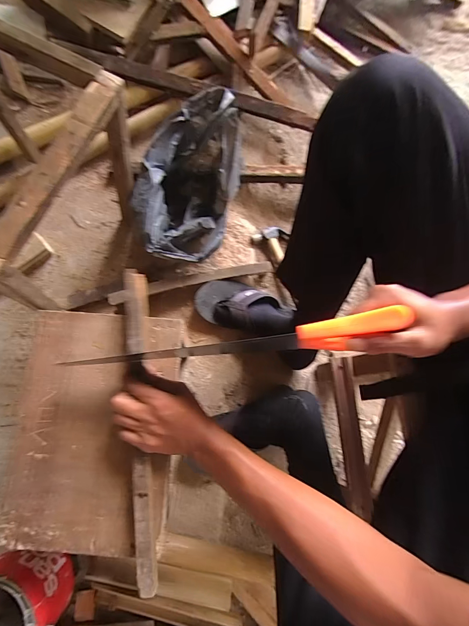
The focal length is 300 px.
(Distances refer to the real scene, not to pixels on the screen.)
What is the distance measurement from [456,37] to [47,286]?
1.337m

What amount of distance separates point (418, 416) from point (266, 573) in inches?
14.93

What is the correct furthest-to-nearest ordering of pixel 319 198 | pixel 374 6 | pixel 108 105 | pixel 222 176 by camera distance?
pixel 374 6 > pixel 222 176 > pixel 319 198 > pixel 108 105

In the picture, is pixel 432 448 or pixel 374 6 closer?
pixel 432 448

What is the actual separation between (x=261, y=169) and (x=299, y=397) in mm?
535

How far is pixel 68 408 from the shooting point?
403mm

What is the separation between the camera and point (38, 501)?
1.205ft

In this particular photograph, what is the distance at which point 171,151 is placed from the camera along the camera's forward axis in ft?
2.093

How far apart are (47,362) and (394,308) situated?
0.449 metres

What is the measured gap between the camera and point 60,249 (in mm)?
688

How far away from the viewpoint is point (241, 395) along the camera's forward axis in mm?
670

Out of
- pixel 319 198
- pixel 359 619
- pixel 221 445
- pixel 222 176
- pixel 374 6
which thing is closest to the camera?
pixel 359 619

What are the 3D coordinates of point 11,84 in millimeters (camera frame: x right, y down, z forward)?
(-587, -591, 765)

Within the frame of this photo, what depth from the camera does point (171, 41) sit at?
0.764 m

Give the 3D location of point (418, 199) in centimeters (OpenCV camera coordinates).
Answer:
(27.9, -17.2, 52.2)

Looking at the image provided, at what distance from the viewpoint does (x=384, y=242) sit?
0.574 meters

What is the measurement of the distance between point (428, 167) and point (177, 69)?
2.205ft

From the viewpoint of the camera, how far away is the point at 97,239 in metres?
0.704

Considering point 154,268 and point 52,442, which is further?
point 154,268

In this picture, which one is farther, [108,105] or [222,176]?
[222,176]

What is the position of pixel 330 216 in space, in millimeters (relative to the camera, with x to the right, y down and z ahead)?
(159, -163, 559)

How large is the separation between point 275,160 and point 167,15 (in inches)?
16.28

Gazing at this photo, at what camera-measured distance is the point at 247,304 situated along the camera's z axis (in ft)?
2.128
